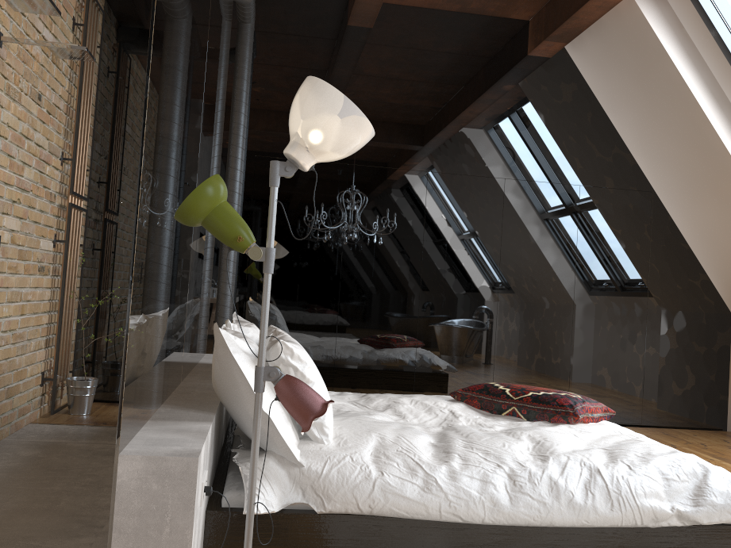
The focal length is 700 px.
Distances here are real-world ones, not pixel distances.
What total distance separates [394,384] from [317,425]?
10.5ft

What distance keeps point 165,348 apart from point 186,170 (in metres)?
0.73

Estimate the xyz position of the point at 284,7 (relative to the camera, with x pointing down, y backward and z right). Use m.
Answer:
(-2.16, -5.65, -0.65)

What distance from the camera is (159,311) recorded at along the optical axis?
2376 mm

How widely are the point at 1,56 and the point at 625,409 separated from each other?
525 centimetres

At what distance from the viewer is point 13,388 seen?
408 cm

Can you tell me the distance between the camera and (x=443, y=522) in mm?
2479

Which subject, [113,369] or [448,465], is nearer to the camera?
[448,465]

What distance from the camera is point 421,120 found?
19.0ft

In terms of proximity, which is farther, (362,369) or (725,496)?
(362,369)

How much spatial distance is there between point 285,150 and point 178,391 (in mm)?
1392

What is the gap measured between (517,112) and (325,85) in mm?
4269

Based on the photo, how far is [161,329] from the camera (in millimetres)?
2467

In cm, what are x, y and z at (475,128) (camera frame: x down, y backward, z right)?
(-122, -586, 92)

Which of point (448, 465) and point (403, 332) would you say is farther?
point (403, 332)

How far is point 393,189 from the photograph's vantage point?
18.9 ft

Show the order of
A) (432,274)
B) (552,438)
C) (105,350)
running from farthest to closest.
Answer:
(432,274) → (105,350) → (552,438)

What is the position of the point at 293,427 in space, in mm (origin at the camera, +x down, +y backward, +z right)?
(555, -2556, -262)

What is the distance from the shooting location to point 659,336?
6.06m

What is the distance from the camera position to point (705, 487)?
2.64 meters

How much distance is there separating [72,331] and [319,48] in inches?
114

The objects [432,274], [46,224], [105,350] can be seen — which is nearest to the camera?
[46,224]

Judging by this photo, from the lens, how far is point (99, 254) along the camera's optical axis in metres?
5.41
